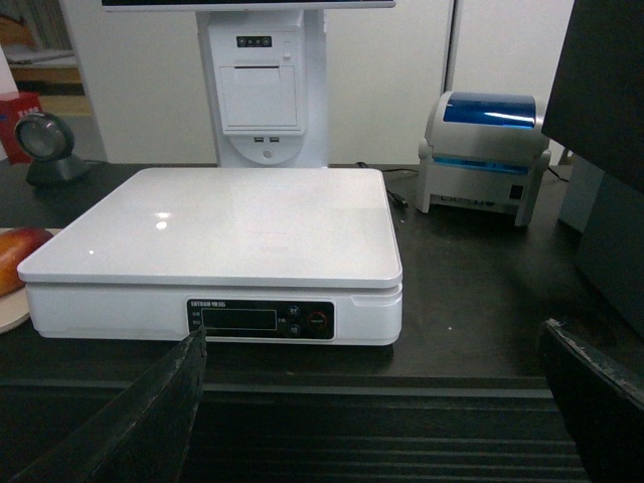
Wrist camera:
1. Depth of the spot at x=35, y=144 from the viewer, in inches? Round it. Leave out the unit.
30
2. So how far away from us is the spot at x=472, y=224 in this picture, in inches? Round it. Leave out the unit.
25
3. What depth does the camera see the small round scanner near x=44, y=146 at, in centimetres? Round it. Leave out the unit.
77
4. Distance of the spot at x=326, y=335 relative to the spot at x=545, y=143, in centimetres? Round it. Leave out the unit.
43
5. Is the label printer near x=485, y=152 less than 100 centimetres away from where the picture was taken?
yes
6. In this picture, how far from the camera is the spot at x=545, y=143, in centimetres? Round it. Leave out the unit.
56
